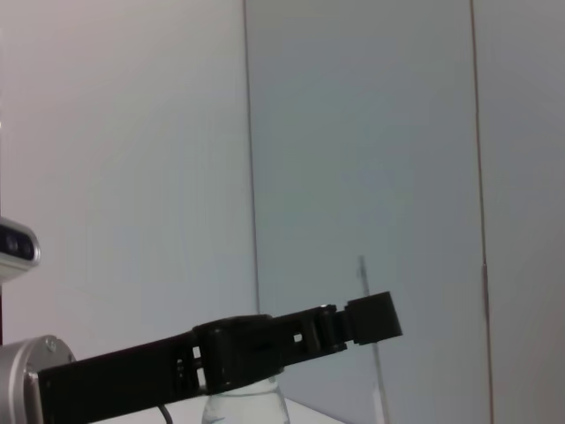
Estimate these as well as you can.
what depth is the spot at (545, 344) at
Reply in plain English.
0.463 m from the camera.
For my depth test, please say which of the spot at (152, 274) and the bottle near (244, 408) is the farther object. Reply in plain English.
That would be the spot at (152, 274).
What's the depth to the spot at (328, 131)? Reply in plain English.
Somewhere near 0.690 m.
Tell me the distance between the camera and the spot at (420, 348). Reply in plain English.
It's roughly 0.574 m from the lens.
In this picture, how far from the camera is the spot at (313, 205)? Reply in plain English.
0.719 m from the camera.
